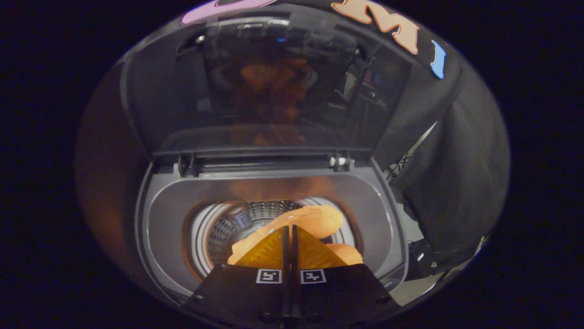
<question>distance from camera to the orange garment at <315, 221> (mm)? Use a full sentence.</question>
<answer>In this image, the depth of the orange garment at <315, 221> is roughly 156mm.</answer>
<question>How far away does the point at <302, 104> sit from the point where this was shot (mm)? Use a full sentence.</question>
<answer>The distance between the lens and the point at <302, 104> is 149mm.</answer>
<question>Give the depth of the point at <233, 123> relative to the camera. [mm] Use a full sentence.</question>
<answer>The scene depth at the point at <233, 123> is 149mm.</answer>
<question>Looking at this photo, what's the depth of the open washing machine at <273, 192> (mm)? Use a full sentence.</question>
<answer>The range from the camera to the open washing machine at <273, 192> is 205mm.</answer>
<question>What is the depth value of the point at <192, 203> (mm)? Use a full sentence.</question>
<answer>The estimated depth of the point at <192, 203> from the camera is 174mm.</answer>
<question>Please compute the straight-line distance between the orange garment at <315, 221> and the open washing machine at <273, 192>. [mm] Use a full sentence.</question>
<answer>Measured in 3D, the distance from the orange garment at <315, 221> to the open washing machine at <273, 192> is 77mm.</answer>
